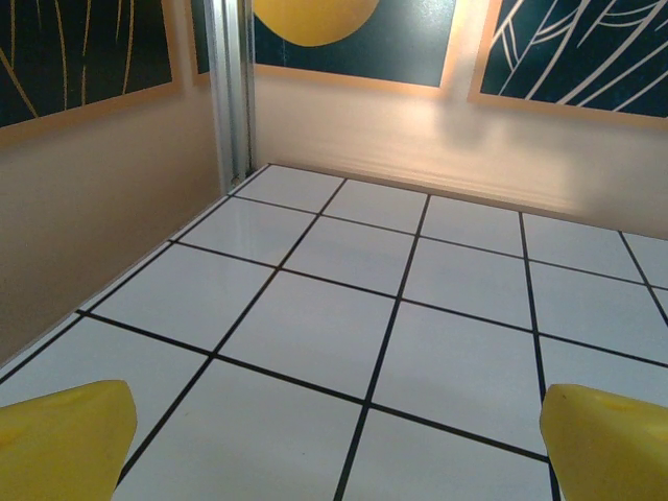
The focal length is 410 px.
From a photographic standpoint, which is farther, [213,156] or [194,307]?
[213,156]

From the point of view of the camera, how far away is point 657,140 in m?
0.396

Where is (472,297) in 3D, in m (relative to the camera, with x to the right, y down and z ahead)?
(0.109, 0.035, 0.320)

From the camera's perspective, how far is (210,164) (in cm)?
49.0

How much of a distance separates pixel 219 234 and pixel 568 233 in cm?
34.5

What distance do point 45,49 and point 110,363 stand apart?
0.217 meters

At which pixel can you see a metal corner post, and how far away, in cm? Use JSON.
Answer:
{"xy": [230, 94], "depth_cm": 47.9}

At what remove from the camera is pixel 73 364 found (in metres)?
0.243

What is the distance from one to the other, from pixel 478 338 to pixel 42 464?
0.264m

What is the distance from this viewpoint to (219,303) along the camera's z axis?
297 millimetres

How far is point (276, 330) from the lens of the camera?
0.278 metres

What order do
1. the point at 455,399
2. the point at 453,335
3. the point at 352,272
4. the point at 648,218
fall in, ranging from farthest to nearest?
the point at 648,218 > the point at 352,272 > the point at 453,335 > the point at 455,399

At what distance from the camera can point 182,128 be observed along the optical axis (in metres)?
0.429

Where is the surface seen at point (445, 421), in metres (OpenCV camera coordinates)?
(0.063, 0.093, 0.227)

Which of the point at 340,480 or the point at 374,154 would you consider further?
the point at 374,154

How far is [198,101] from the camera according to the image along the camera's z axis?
0.449 meters

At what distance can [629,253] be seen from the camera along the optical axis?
0.392m

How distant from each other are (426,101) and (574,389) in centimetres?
41.0
